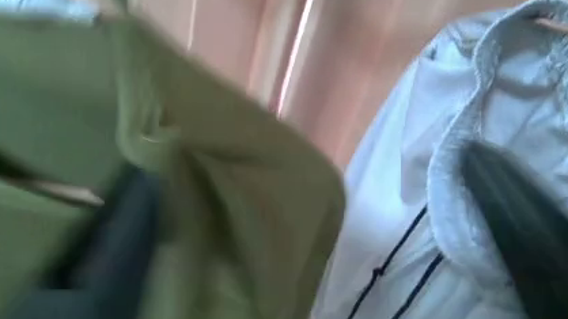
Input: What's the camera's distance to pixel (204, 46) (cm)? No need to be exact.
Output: 77 centimeters
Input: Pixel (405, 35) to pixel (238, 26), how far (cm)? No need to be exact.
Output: 27 centimeters
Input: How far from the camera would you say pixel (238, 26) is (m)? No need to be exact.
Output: 0.72 meters
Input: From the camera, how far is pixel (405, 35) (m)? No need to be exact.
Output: 0.62 meters
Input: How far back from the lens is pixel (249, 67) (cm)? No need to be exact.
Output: 78 centimeters
